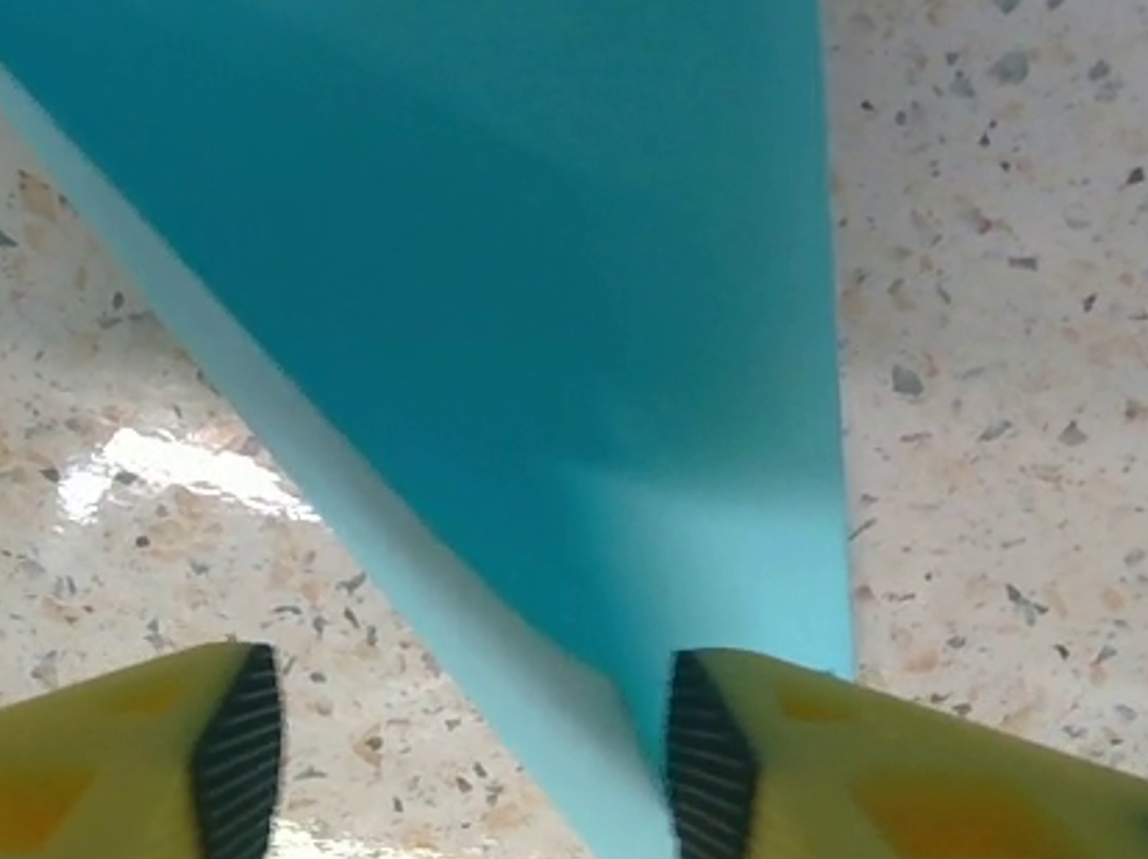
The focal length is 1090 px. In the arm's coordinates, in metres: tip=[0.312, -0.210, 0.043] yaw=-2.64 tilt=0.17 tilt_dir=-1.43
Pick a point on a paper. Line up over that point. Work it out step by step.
Paper: at (412, 56)
Going straight down, the gripper lands at: (459, 525)
Gap right in the picture ≈ -0.005 m
Gap up in the picture ≈ 0.051 m
Picture right, in the arm's axes = (cos(yaw), sin(yaw)) = (cos(-2.64), sin(-2.64)) = (-0.877, -0.481)
Picture up, in the arm's axes = (-sin(yaw), cos(yaw)) = (0.481, -0.877)
Move = gap right × picture right + gap up × picture up = -0.005 × (-0.877, -0.481) + 0.051 × (0.481, -0.877) = (0.029, -0.042) m
Target = tip + move = (0.312, -0.210) + (0.029, -0.042) = (0.341, -0.252) m
Distance to move = √(0.029² + (-0.042)²) = 0.051 m
Lined up already (within 0.02 m)? 0.051 ≥ 0.02, so no
